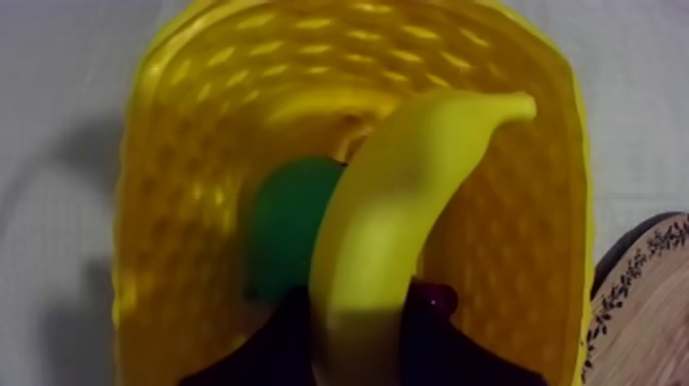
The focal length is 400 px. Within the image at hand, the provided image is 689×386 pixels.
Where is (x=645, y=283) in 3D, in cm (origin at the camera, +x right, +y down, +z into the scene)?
(24.8, 7.2, 25.2)

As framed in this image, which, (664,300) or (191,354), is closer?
(191,354)

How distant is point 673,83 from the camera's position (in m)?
0.29

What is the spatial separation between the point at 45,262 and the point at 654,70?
1.875ft

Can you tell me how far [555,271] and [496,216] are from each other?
5.1 centimetres

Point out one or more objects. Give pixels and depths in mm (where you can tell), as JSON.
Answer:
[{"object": "yellow banana", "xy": [405, 205]}, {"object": "green fruit", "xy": [286, 221], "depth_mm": 199}, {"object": "small red fruit", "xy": [436, 299]}, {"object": "yellow basket", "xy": [185, 133], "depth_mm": 178}]

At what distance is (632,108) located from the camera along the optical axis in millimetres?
280

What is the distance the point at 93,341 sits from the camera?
0.782 ft

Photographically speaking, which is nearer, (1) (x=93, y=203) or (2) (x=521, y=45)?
(2) (x=521, y=45)

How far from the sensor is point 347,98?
0.755 ft

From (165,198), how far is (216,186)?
0.04 metres

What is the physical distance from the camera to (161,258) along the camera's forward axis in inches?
6.37

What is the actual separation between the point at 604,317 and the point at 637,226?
0.08m

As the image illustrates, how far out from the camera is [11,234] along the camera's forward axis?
0.24m

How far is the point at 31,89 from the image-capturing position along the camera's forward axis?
0.847 ft

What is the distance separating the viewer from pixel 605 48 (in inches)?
11.27

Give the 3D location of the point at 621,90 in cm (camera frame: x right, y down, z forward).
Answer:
(24.8, -9.4, 28.1)

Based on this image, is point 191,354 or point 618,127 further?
point 618,127
